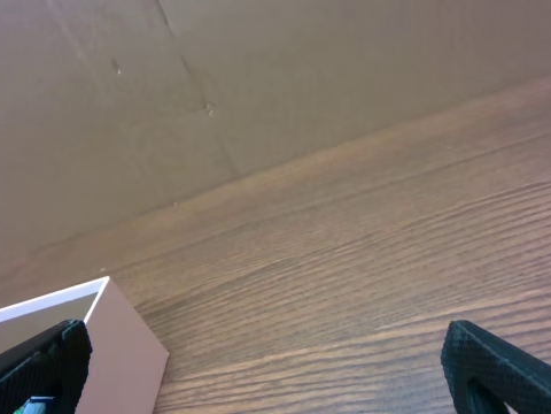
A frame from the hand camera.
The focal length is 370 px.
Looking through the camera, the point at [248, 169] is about 63.0 cm away.
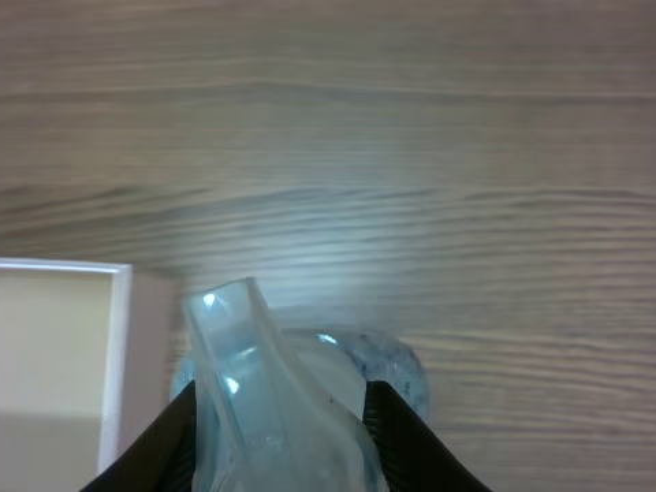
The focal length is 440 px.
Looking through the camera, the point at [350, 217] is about 38.5 cm away.
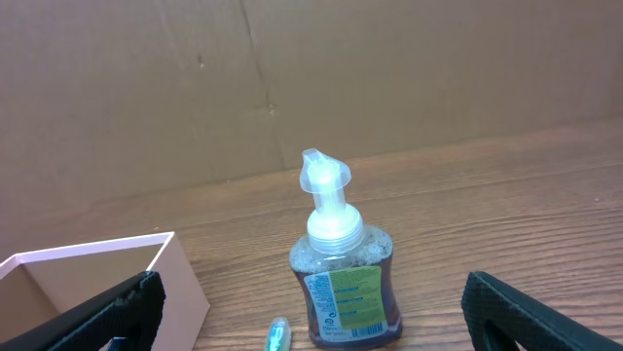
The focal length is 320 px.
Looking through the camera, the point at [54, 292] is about 34.6 cm away.
